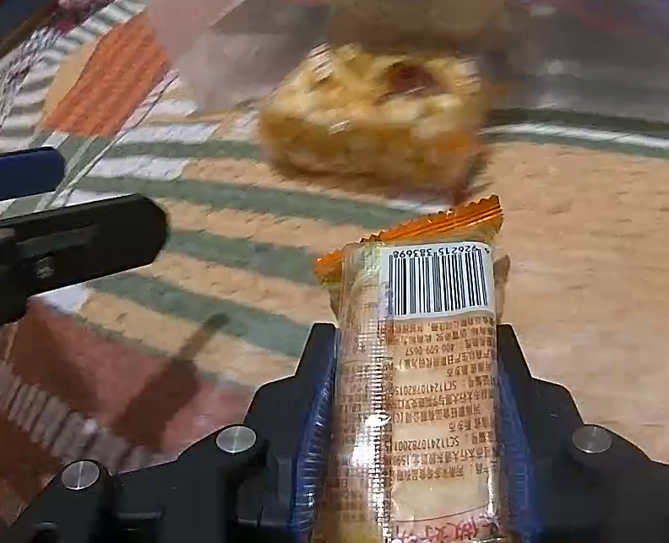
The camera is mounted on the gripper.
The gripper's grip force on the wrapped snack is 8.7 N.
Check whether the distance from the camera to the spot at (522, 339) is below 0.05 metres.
no
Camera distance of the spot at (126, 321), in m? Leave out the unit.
0.163
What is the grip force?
8.7 N
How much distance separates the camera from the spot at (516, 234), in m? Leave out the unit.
0.141
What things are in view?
A wrapped snack bar held in a gripper, a blurry yellow wrapped snack, and some clear plastic on a patterned cloth.
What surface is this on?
It is a patterned cloth with tan, green, white and reddish areas.
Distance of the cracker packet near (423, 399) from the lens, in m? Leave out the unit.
0.099
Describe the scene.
A black gripper holds a clear-wrapped snack with orange ends and a barcode label. Behind it, a blurry yellowish snack lies on a striped, multicoloured cloth. Some see-through plastic is at the top.
